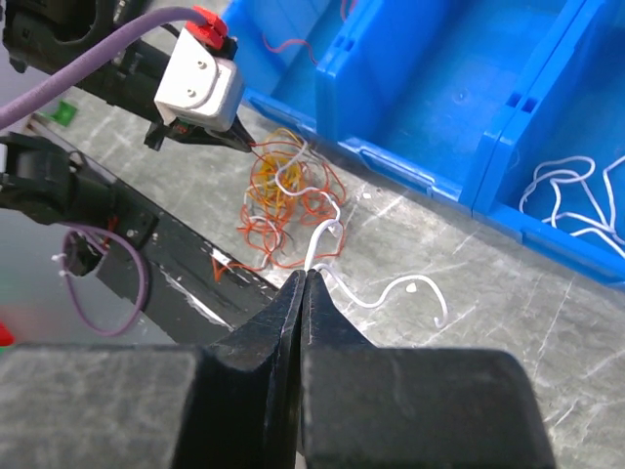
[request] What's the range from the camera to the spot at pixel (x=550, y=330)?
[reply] Around 317 mm.
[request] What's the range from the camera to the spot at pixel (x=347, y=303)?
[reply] Around 387 mm.
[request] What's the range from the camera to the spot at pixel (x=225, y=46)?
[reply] Around 245 mm.
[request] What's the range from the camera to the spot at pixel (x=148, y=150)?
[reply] Around 549 mm.
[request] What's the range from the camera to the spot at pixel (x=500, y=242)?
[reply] Around 347 mm.
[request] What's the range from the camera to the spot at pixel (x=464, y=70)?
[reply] Around 395 mm.
